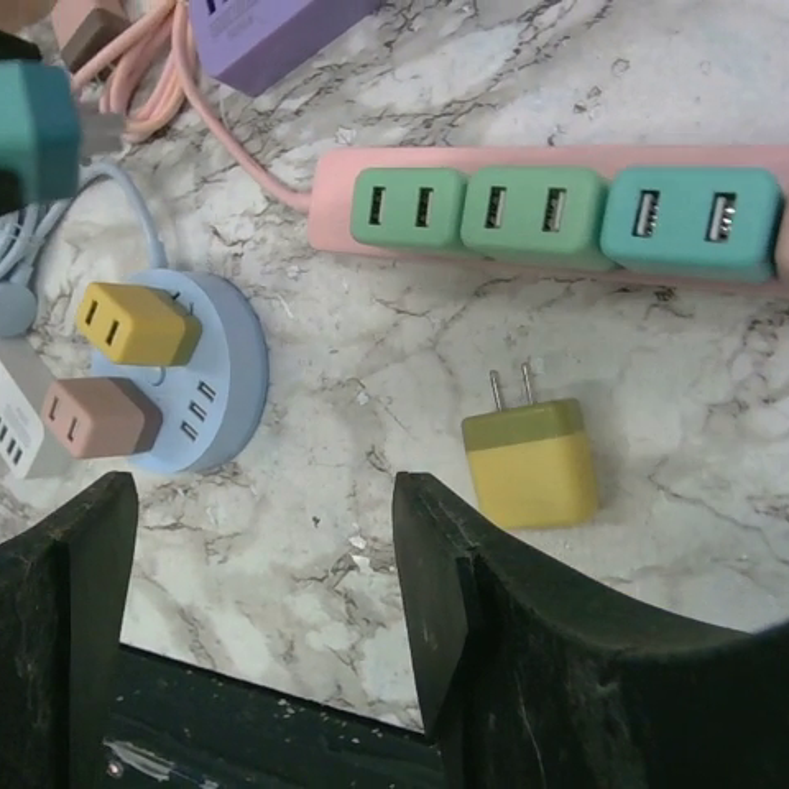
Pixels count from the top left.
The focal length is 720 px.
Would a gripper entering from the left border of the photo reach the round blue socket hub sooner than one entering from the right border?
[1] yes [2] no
[1]

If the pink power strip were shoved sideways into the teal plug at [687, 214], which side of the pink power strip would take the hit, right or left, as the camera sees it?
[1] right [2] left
[1]

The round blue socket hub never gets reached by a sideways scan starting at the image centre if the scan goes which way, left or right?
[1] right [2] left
[1]

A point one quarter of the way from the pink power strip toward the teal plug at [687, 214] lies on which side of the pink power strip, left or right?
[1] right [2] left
[1]

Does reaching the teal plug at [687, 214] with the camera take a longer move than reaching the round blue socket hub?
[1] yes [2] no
[2]

